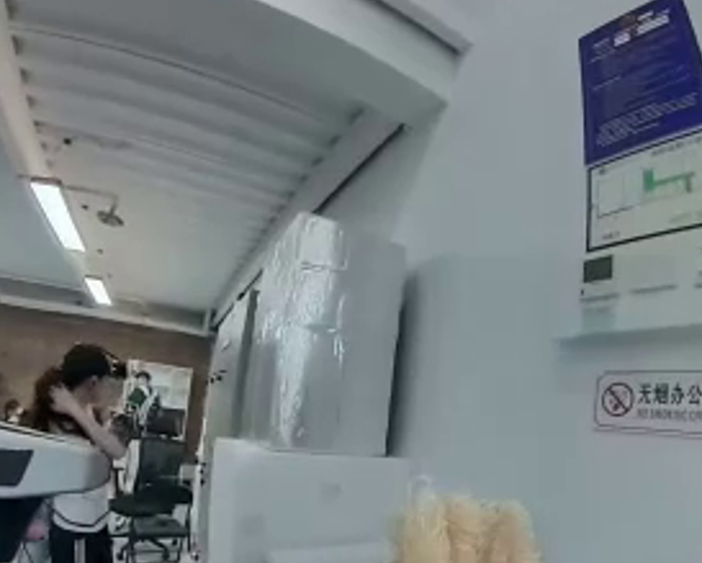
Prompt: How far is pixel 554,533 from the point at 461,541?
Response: 73.8 cm.

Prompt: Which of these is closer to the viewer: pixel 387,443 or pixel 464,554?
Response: Pixel 464,554.

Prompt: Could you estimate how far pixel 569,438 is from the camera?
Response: 64.4 cm.

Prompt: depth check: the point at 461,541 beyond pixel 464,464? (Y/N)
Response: N.

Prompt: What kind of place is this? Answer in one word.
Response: Office

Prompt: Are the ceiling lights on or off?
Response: The ceiling lights that can be seen are on.

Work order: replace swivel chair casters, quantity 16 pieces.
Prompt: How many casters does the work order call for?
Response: The work order calls for 16 casters.

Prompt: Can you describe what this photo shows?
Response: A person with a dark cap and a light top stands at the left with a hand raised near the neck, close to a black swivel chair. In the middle, a shiny wrapped block-shaped item sits on a white box-like unit, with a shaggy pale yellow thing at the bottom edge. Posters and a no-smoking sign are on the wall at the right.

